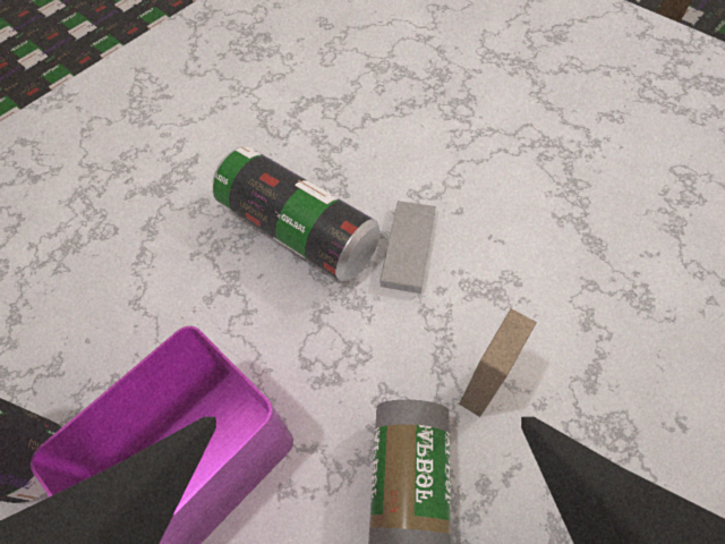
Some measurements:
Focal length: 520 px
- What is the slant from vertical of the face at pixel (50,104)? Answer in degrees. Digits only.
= 90
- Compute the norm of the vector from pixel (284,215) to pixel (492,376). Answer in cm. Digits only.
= 18.9
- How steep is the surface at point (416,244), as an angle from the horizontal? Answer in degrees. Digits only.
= 0
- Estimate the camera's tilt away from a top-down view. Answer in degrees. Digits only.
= 30
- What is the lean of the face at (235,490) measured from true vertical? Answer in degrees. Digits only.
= 0
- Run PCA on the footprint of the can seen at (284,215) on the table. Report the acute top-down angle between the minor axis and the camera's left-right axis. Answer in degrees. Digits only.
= 51
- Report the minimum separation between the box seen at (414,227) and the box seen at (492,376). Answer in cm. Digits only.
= 6.9
